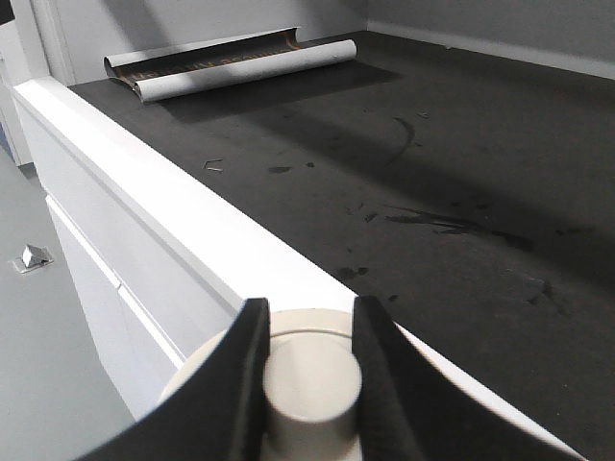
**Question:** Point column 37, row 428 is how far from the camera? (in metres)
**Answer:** It's roughly 1.236 metres from the lens.

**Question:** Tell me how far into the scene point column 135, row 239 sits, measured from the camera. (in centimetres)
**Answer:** Close to 53.2 centimetres.

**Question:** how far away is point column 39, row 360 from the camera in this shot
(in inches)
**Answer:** That's 56.3 inches.

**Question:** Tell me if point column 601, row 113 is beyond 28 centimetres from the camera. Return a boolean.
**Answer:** true

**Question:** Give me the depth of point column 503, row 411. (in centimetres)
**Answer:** The depth is 25.3 centimetres.

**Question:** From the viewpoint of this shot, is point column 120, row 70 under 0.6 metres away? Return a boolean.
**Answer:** false

